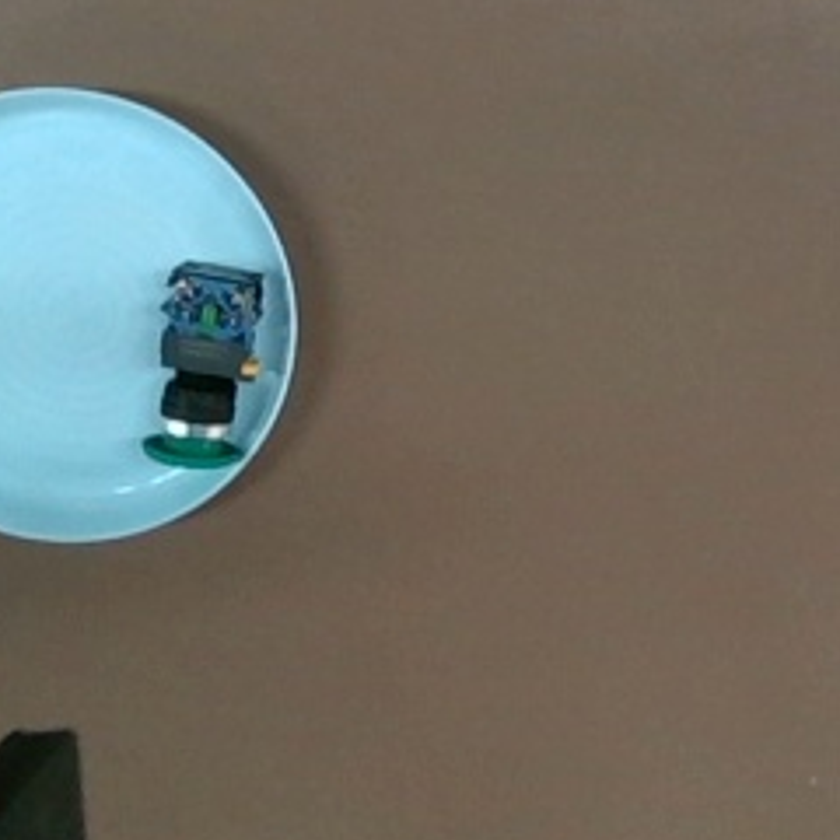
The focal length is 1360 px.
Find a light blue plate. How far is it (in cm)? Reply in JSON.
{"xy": [12, 243], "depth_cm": 55.1}
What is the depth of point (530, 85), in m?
0.554
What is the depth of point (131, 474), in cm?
56.6
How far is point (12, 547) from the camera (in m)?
0.571
